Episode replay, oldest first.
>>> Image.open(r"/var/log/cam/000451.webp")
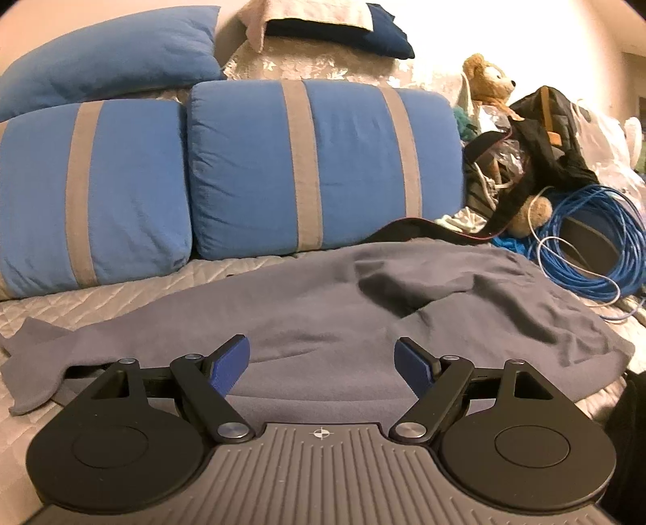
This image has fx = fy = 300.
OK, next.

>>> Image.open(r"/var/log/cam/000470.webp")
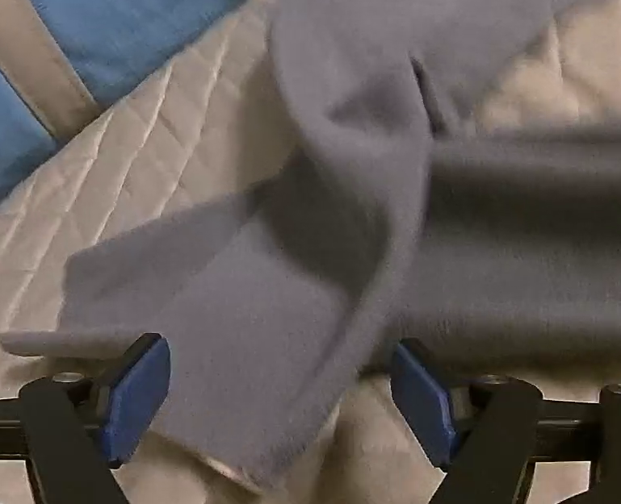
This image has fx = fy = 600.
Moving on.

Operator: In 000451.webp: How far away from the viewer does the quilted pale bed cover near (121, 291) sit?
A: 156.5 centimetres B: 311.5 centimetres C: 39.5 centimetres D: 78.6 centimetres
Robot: C
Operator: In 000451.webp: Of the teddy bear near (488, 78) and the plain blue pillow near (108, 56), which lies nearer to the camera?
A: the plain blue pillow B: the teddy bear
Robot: A
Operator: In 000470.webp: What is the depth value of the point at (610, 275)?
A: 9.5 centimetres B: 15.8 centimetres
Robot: B
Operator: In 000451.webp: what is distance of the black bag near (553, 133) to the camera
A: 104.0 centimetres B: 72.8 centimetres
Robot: B
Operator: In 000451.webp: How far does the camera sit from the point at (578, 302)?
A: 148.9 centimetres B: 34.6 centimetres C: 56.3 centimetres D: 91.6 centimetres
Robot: B
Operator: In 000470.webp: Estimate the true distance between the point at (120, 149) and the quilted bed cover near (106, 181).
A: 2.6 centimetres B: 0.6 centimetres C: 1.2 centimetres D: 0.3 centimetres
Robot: A
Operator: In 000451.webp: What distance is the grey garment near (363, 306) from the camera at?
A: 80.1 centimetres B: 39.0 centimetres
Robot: B
